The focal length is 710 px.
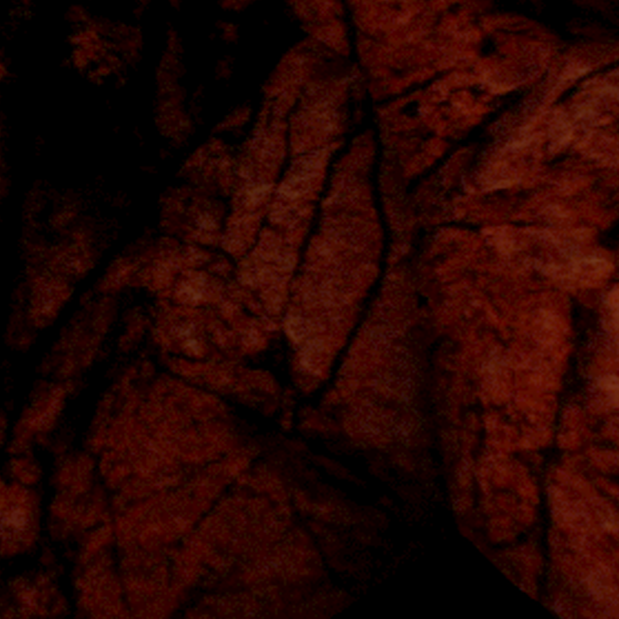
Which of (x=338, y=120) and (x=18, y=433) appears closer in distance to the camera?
(x=18, y=433)

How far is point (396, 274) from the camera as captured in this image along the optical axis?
614cm

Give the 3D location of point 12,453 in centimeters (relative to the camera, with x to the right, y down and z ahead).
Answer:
(-222, 109, 507)

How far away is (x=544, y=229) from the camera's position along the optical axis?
5232mm

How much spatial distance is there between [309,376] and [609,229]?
228 cm

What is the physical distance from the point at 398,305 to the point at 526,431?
4.72 feet

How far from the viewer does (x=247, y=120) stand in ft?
21.6

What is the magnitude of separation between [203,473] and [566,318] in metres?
2.66

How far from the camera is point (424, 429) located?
224 inches

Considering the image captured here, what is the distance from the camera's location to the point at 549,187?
5.35m

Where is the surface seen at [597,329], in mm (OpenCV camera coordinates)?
(1696, 103, 4795)

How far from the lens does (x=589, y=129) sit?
5.32 metres

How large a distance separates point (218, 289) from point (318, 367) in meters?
1.03

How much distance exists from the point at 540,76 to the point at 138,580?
4705 millimetres

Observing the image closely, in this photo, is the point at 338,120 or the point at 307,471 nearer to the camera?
the point at 307,471

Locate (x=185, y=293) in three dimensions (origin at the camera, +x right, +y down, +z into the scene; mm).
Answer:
(-1050, -130, 5896)

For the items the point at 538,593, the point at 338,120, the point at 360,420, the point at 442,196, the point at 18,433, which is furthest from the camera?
the point at 338,120

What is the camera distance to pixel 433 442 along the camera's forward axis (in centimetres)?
567

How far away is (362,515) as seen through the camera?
5.32 m

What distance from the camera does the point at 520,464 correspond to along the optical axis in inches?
200

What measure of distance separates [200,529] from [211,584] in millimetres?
367

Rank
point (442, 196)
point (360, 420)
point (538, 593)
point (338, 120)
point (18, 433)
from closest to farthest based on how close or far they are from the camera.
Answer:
point (538, 593) < point (18, 433) < point (360, 420) < point (442, 196) < point (338, 120)

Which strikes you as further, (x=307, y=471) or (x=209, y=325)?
(x=209, y=325)
